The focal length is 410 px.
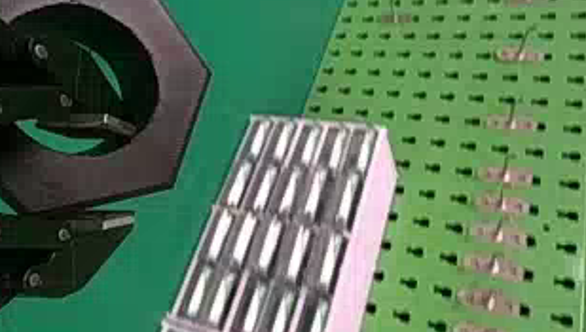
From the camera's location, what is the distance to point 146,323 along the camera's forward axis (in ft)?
1.695

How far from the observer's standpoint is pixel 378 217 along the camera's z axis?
0.608 meters

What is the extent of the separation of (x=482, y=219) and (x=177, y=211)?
1.471 feet

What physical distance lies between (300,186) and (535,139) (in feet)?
1.300

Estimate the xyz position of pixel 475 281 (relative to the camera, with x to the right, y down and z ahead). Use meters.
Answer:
(0.260, 0.166, 0.578)

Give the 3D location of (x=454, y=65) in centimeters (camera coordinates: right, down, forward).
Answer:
(30.5, -19.1, 77.1)

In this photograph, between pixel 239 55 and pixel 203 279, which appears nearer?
pixel 203 279

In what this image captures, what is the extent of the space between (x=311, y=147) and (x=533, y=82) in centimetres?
42.0

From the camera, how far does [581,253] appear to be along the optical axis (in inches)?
21.66

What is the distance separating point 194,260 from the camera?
572 mm

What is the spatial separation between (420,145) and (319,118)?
206mm

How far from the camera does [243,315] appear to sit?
50.7 centimetres

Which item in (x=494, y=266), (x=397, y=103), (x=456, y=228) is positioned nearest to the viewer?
(x=494, y=266)

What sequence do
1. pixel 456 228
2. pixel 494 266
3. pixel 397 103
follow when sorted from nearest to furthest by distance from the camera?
pixel 494 266
pixel 456 228
pixel 397 103

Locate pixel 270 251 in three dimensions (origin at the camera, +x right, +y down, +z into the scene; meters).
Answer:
(-0.029, 0.109, 0.524)

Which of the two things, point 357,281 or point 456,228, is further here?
point 456,228

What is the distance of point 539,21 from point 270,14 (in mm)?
505

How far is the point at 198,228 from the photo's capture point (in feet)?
1.919

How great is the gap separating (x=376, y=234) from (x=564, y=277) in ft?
0.845

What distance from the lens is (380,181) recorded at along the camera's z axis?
1.963ft

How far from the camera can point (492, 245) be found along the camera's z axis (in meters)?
0.594

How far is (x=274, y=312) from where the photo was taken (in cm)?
49.5

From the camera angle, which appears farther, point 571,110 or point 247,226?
point 571,110
